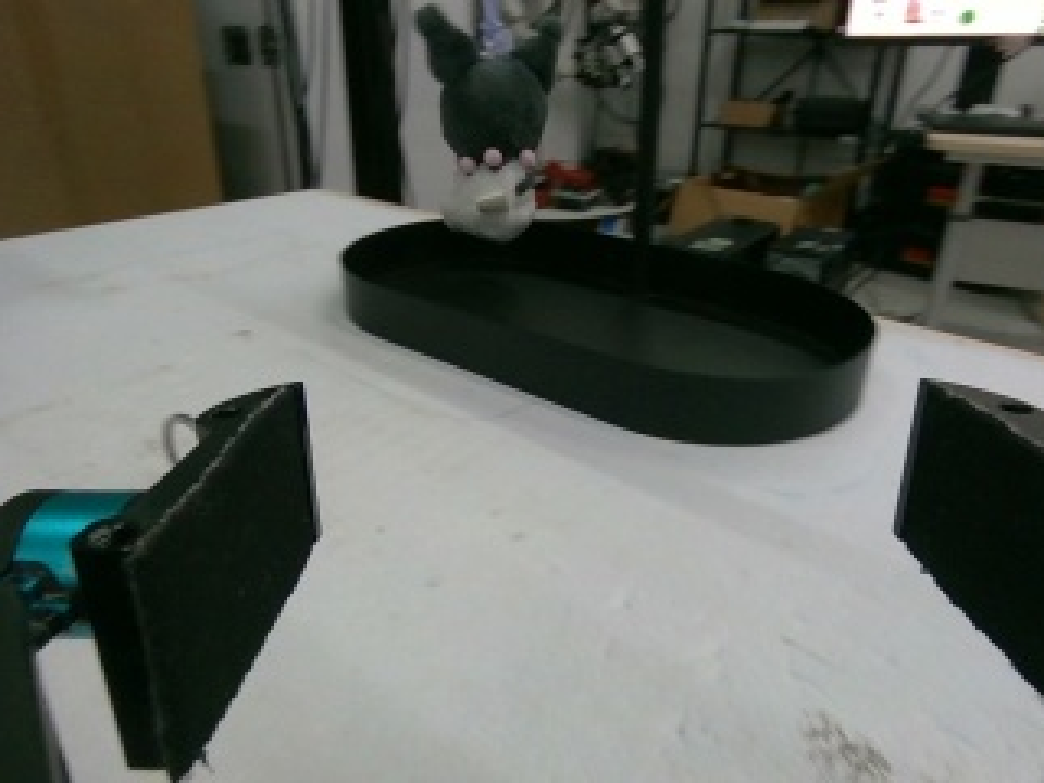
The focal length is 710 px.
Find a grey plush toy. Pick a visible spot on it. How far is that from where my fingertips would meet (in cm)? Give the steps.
Where the fingertips would meet: pixel (587, 432), depth ≈ 11.2 cm
Grey plush toy: pixel (494, 89), depth ≈ 39.7 cm
Forward = object depth − fingertip depth = 39.7 − 11.2 = 28.5 cm
Right of the fingertips ≈ -3.0 cm
Down from the fingertips ≈ -17.5 cm
Distance = √(forward² + right² + down²) = √(28.5² + (-3.0)² + (-17.5)²) = 33.6 cm
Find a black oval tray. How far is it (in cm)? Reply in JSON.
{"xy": [706, 350], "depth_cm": 35.5}
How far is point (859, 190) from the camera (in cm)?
251.5
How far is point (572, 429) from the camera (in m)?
0.29
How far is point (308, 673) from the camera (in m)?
0.17
